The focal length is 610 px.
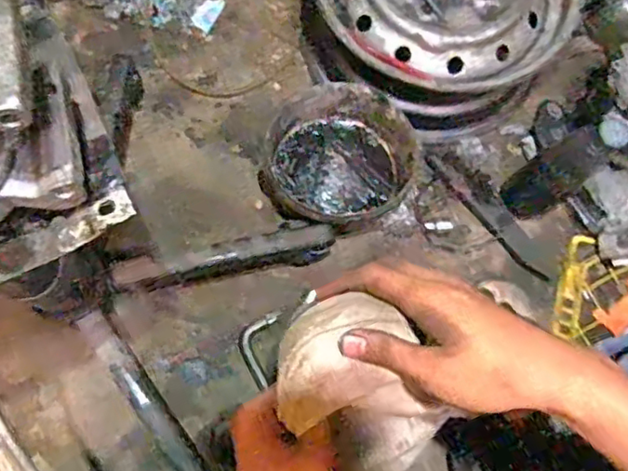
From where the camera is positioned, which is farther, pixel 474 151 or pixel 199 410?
pixel 474 151

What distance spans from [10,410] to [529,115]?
78.9cm

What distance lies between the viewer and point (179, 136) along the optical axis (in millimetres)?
847

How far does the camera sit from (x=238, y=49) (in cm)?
90.3

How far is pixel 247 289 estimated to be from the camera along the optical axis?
783 mm

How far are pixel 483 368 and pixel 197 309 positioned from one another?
0.478m

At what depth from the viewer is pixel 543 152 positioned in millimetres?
847

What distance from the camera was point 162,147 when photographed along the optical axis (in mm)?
835

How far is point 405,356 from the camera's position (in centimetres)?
37.4

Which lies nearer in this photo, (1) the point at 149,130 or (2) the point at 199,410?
(2) the point at 199,410

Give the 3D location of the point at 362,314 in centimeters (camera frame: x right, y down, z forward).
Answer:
(3.0, 5.0, 38.7)

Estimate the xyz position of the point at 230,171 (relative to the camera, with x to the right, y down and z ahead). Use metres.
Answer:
(-0.119, -0.088, 0.841)

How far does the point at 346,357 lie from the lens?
1.235 feet

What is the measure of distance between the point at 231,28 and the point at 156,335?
46.6cm

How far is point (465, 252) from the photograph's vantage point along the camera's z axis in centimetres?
82.8

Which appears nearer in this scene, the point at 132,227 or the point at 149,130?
the point at 132,227

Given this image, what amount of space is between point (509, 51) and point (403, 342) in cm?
54.9

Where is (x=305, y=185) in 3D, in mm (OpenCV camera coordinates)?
(-14, -67, 828)

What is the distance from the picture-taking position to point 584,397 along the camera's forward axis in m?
0.359

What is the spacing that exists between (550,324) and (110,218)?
24.97 inches

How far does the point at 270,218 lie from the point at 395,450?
416mm
